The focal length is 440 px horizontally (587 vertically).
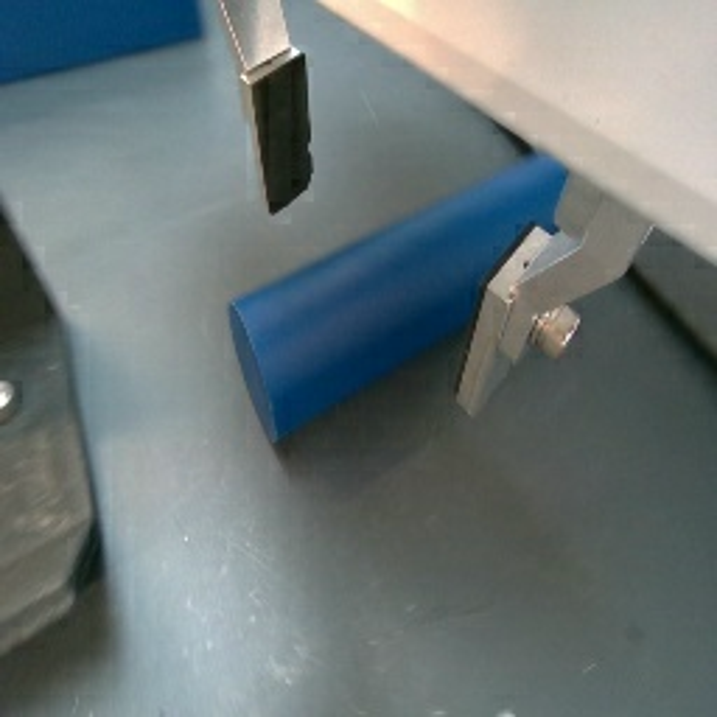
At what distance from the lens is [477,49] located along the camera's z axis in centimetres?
7.1

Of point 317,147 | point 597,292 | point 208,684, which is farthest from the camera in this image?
point 317,147

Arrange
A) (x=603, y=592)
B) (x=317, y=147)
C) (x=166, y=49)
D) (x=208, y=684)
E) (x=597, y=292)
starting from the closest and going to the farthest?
(x=208, y=684), (x=603, y=592), (x=597, y=292), (x=317, y=147), (x=166, y=49)

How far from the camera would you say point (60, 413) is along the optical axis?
156 millimetres

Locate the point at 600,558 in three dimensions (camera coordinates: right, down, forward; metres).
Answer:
(0.090, 0.054, 0.156)

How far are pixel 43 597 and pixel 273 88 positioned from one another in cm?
12.7

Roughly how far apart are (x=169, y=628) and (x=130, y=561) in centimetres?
2.2

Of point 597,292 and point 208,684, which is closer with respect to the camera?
point 208,684

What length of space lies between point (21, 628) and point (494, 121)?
288 millimetres

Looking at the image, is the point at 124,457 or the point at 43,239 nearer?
the point at 124,457

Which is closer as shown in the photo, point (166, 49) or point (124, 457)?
point (124, 457)

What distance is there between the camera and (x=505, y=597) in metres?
0.148

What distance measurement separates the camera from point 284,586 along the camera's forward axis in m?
0.144

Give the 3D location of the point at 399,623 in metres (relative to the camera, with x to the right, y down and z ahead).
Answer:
(0.016, 0.065, 0.142)

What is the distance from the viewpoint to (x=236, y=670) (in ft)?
0.433

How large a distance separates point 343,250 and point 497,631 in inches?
4.38

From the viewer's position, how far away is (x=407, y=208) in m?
0.230

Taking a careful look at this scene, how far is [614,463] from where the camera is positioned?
0.173 m

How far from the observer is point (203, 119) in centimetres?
25.0

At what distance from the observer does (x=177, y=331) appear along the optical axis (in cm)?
18.4

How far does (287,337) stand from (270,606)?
0.065 metres

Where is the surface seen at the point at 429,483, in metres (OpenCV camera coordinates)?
(0.030, 0.035, 0.164)
